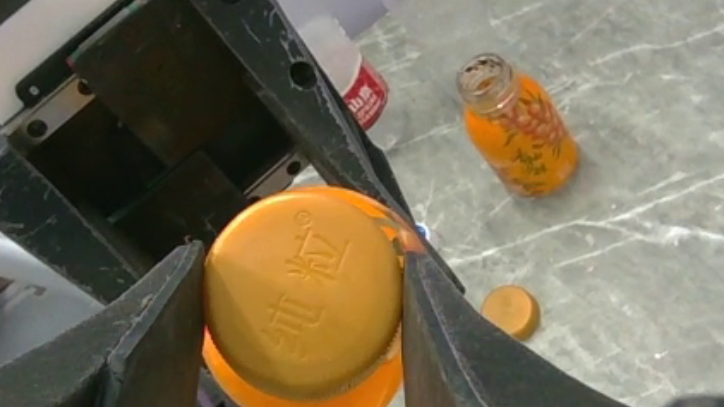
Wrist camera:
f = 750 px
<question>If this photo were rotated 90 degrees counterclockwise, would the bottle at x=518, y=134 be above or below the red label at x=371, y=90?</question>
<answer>above</answer>
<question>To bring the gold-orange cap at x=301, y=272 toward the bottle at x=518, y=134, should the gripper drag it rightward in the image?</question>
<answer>yes</answer>
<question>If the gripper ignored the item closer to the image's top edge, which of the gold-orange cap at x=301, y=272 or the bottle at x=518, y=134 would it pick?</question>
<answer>the gold-orange cap</answer>
